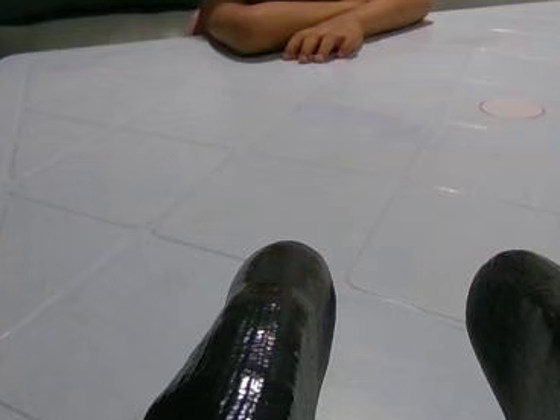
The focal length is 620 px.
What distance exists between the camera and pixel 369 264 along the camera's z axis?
0.28 m

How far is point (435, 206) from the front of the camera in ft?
1.07

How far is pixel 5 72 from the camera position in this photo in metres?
0.65

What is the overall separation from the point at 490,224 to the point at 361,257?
0.07 meters

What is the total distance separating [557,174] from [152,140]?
270mm

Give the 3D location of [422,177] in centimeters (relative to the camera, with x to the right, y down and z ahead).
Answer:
(8.5, -1.9, 36.2)

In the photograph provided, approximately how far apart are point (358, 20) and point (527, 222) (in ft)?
1.53

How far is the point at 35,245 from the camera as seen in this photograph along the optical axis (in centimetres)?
32.0

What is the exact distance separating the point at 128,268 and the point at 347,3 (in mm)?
541

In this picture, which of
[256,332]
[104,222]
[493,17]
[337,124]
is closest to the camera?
[256,332]

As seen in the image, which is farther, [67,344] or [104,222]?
[104,222]

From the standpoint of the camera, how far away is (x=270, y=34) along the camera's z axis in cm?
66.6

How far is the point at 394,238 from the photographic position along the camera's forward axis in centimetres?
29.9

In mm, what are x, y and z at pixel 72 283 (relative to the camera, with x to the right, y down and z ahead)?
(-90, 33, 285)

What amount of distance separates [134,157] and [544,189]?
10.12 inches

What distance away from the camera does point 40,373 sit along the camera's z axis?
23.2 cm

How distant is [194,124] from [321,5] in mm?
319

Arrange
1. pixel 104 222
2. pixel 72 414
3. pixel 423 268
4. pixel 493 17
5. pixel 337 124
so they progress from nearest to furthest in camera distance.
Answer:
pixel 72 414 < pixel 423 268 < pixel 104 222 < pixel 337 124 < pixel 493 17

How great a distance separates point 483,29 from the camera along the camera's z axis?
0.75m

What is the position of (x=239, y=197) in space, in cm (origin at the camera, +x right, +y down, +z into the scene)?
(-2.1, -0.7, 35.5)

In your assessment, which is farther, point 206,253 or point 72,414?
point 206,253

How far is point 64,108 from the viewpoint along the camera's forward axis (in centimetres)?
52.4

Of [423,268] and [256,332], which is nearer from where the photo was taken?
[256,332]
